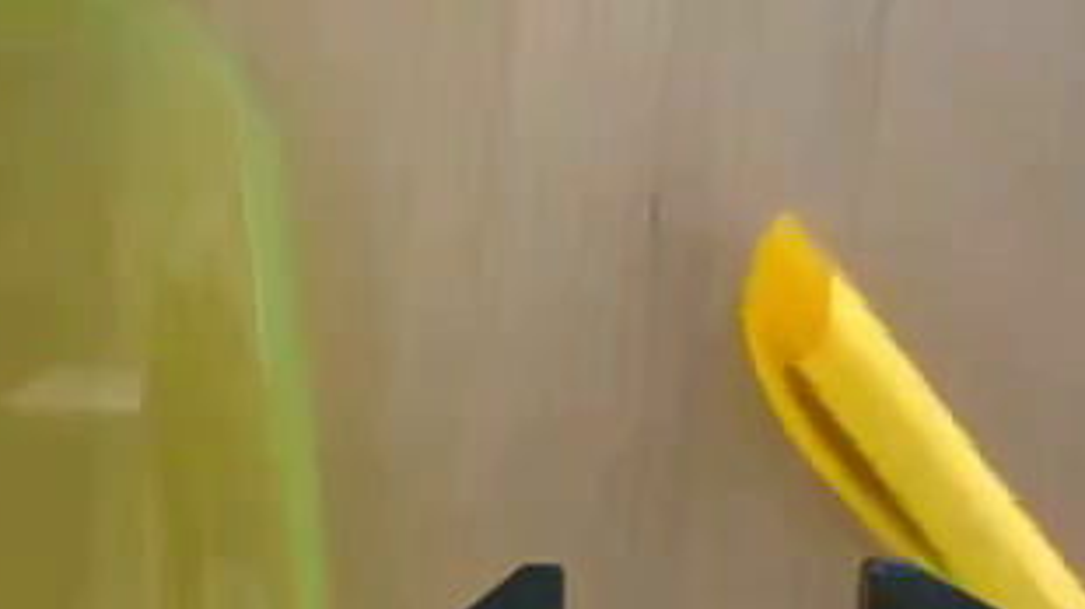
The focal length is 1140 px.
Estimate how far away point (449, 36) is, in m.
0.147
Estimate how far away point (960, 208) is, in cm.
14.8
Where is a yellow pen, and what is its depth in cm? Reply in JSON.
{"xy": [911, 446], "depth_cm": 14.2}
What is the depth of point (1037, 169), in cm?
14.7
